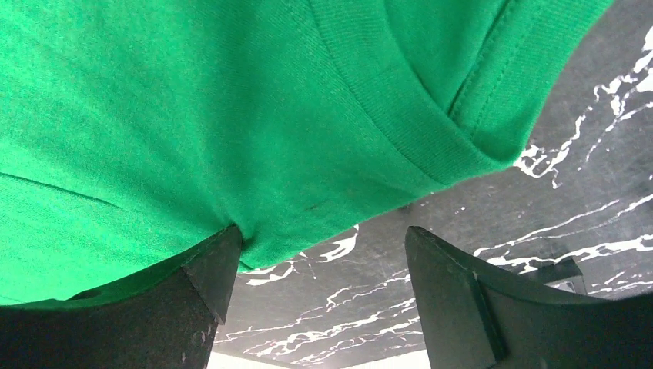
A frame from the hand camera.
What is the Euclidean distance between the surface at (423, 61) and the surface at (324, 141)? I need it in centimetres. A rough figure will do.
In the real scene, the surface at (423, 61) and the surface at (324, 141) are separated by 4 cm, point to point.
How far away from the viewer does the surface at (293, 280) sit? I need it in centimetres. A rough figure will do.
Looking through the camera, the surface at (293, 280) is about 20 cm away.
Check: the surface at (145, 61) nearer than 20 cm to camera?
yes
